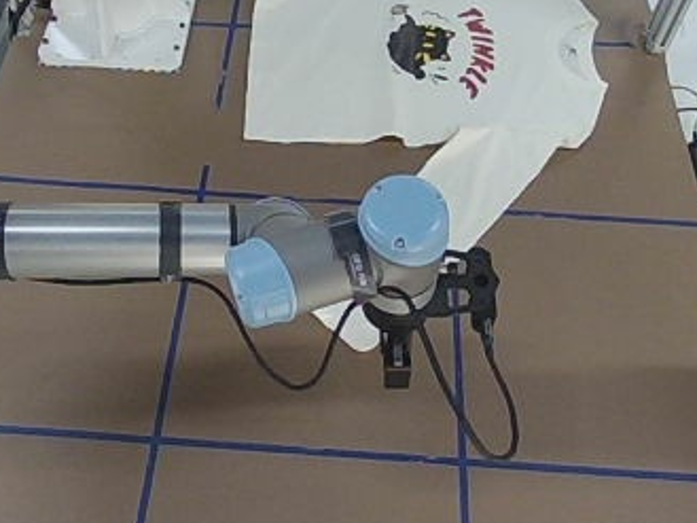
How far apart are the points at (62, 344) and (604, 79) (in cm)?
101.7
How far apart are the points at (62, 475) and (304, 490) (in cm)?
30.8
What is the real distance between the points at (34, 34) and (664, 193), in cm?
113.5
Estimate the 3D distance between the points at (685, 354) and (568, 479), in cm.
26.1
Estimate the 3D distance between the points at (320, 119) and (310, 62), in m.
0.135
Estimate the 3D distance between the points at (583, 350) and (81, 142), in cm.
85.3
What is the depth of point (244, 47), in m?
1.448
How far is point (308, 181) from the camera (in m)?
1.263
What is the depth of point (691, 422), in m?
1.035
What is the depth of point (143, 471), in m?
1.000
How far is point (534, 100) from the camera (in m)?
1.366
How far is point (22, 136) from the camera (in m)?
1.316
